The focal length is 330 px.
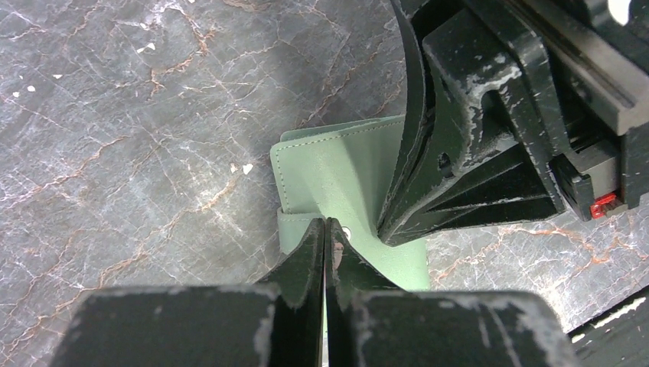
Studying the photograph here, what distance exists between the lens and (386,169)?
169 millimetres

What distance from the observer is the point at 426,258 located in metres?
0.191

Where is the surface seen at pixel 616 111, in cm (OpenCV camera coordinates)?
(5.0, -1.3, 5.7)

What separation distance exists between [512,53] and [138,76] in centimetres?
17.3

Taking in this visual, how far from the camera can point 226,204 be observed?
0.609 feet

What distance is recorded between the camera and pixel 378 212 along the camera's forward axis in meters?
0.171

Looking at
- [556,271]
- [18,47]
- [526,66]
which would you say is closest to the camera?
[526,66]

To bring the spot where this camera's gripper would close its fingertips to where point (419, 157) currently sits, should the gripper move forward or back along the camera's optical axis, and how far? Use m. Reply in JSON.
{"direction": "back", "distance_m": 0.026}

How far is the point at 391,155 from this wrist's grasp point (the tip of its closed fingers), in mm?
51

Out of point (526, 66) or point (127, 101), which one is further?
point (127, 101)

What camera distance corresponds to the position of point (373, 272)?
0.085 m

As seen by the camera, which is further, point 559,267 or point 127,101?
point 559,267

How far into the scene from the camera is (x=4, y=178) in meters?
0.165

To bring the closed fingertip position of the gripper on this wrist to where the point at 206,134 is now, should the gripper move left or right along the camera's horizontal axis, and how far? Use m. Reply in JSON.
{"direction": "left", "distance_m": 0.065}

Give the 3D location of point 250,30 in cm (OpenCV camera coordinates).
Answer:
(-4.2, -8.2, 17.6)

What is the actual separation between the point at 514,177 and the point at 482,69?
0.246ft

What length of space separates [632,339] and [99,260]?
1.214 ft

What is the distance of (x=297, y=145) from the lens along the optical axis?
16.0 cm

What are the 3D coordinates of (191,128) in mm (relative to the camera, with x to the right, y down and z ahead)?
(-74, -30, 177)

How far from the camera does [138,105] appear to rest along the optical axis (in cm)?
17.1

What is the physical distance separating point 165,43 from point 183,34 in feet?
0.034

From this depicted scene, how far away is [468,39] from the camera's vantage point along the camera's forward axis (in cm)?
7.0

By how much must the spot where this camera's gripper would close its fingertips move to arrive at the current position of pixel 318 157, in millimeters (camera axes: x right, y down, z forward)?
(-3, -32, 12)

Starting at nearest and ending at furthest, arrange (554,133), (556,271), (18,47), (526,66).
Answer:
1. (526,66)
2. (554,133)
3. (18,47)
4. (556,271)

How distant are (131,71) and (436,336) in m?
0.192

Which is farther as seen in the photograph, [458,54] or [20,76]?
[20,76]

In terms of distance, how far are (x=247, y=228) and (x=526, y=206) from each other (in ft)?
0.459
